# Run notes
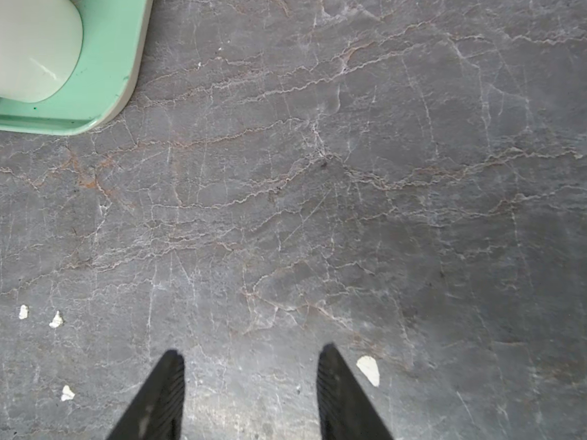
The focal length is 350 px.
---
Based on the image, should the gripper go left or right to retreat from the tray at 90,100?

right

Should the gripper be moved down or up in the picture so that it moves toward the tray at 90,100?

up

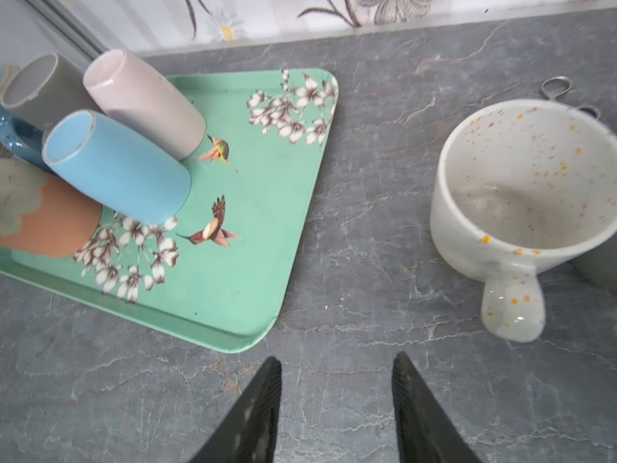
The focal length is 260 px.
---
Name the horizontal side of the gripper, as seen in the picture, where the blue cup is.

left

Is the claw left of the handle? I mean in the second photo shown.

yes

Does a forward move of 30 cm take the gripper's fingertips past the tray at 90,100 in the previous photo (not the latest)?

yes

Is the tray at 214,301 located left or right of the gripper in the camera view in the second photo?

left

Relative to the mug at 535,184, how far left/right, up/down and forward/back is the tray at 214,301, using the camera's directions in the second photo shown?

26.9 cm left, 10.0 cm down and 6.5 cm forward

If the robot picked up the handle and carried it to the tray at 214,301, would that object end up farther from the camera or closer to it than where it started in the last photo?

farther

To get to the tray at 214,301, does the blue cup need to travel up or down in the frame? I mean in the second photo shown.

down

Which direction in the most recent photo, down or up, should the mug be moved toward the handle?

down

